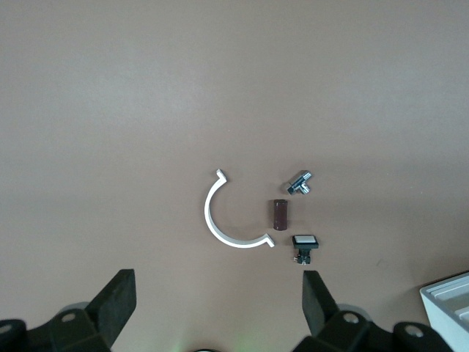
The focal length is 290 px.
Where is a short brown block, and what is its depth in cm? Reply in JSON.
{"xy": [279, 213], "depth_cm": 59.0}
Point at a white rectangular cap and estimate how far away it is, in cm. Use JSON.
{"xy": [303, 243], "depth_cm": 59.6}
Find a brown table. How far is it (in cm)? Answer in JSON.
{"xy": [146, 95], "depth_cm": 56.7}
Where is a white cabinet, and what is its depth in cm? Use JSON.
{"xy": [448, 301], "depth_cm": 60.7}
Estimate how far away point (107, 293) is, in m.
0.125
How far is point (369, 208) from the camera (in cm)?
60.7
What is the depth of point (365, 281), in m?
0.640
